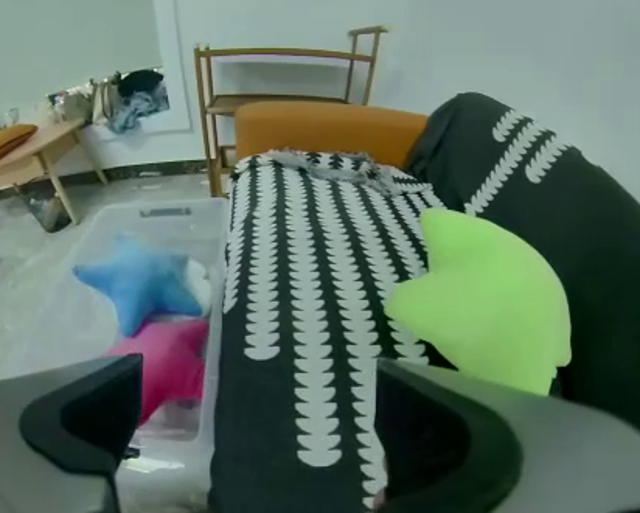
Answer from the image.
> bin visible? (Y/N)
Y
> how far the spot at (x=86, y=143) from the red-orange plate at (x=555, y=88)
There isn't a red-orange plate in this view.
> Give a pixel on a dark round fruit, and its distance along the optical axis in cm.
I can't find the dark round fruit in this picture.
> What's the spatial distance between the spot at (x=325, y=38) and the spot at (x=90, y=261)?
The vector from the spot at (x=325, y=38) to the spot at (x=90, y=261) has a length of 136.3cm.
